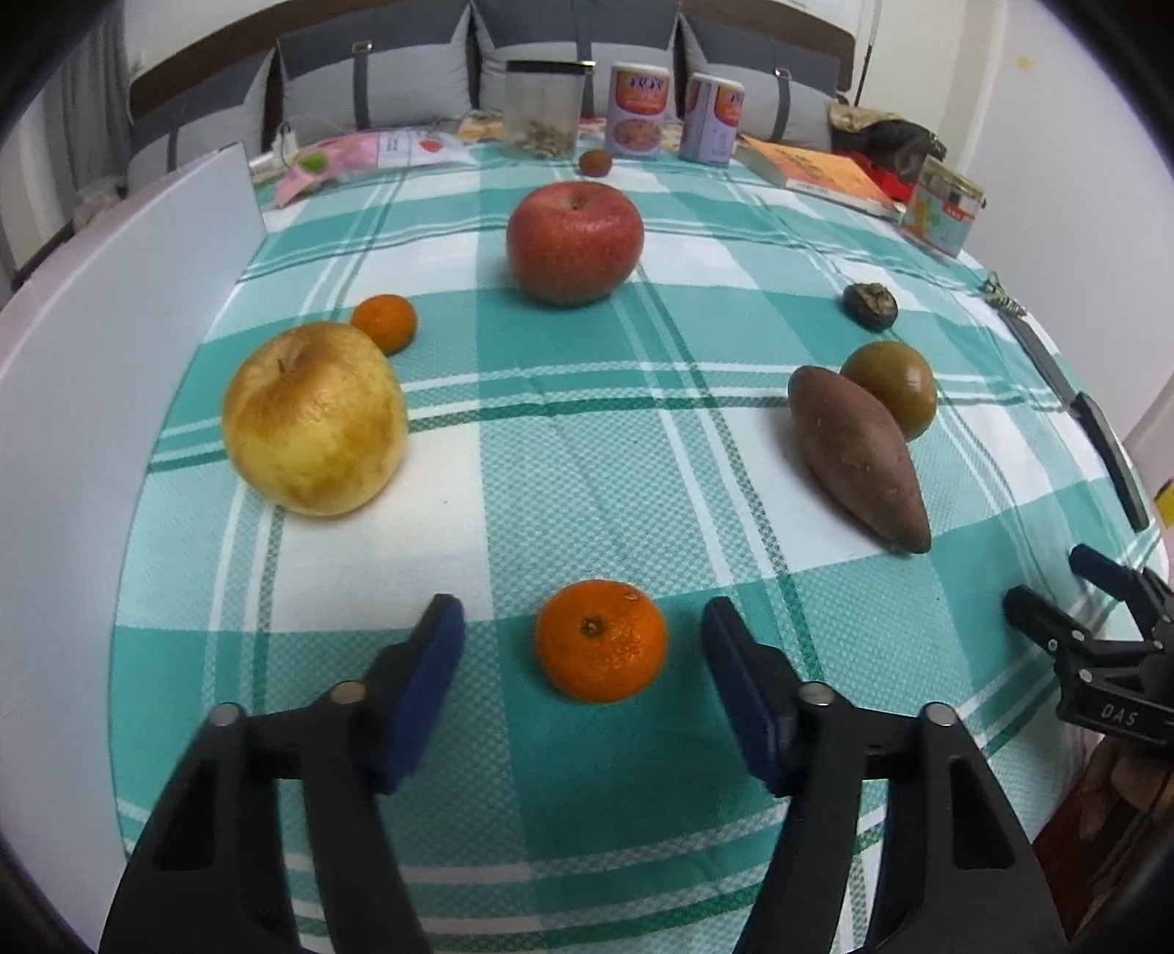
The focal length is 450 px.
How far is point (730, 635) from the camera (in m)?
0.10
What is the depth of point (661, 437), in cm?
17.0
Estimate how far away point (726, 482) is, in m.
0.16
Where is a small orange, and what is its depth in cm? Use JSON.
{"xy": [601, 637], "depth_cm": 10.3}
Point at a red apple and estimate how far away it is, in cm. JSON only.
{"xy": [572, 236], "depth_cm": 18.0}
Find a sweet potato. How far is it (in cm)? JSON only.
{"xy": [853, 448], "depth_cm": 14.1}
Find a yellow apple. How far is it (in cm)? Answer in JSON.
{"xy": [312, 412], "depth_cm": 10.8}
